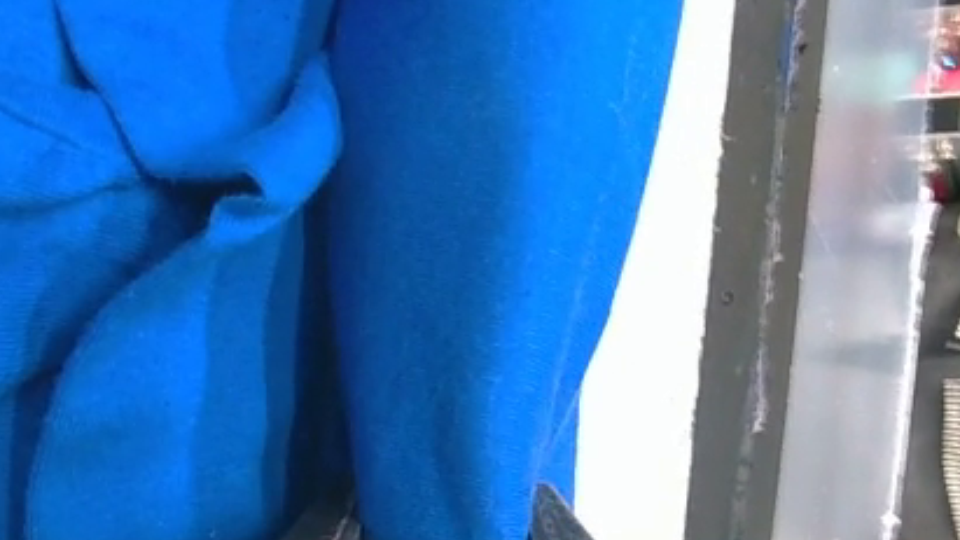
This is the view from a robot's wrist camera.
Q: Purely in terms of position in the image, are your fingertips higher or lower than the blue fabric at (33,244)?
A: Lower
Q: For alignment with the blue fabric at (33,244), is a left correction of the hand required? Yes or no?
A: Yes
